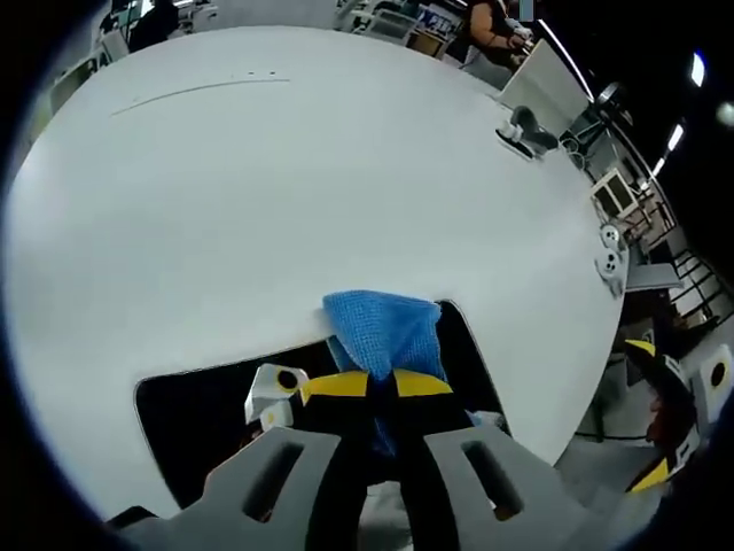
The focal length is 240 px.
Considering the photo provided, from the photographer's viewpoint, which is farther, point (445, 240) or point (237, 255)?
point (445, 240)

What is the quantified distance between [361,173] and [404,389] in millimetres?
187

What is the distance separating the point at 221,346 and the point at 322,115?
0.863 feet

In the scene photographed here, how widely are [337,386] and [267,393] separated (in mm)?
43

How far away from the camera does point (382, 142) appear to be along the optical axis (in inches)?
9.86

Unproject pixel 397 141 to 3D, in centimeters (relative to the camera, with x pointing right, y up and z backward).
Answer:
(2.4, 15.4, -26.2)

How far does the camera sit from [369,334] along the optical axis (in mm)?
118

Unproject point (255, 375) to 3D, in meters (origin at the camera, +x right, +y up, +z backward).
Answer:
(-0.066, -0.057, -0.111)

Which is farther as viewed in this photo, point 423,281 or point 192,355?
point 423,281

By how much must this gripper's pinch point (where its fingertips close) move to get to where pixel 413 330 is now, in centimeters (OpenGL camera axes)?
(2.2, 1.9, -0.1)

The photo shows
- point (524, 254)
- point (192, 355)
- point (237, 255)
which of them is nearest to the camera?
point (192, 355)

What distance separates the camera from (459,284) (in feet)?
0.641

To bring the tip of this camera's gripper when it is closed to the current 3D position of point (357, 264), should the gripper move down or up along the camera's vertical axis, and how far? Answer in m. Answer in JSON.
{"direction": "up", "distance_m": 0.055}

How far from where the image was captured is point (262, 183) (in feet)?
0.568

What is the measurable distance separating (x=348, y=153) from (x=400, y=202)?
7.5 centimetres

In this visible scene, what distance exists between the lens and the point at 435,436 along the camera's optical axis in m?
0.060

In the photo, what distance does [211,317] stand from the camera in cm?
12.0

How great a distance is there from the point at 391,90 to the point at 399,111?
9.8 centimetres

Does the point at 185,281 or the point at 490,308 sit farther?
the point at 490,308

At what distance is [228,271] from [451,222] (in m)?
0.197

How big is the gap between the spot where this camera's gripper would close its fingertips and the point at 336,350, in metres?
0.022

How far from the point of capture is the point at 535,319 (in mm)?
215

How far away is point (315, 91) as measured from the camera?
27.0cm

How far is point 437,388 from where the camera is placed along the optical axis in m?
0.089

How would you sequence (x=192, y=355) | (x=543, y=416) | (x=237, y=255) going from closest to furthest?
(x=192, y=355) < (x=237, y=255) < (x=543, y=416)

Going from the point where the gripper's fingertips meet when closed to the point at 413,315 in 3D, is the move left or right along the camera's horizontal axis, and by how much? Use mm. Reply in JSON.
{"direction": "right", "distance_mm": 22}

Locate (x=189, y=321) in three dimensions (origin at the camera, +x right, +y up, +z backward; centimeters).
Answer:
(-11.4, -3.1, -11.3)
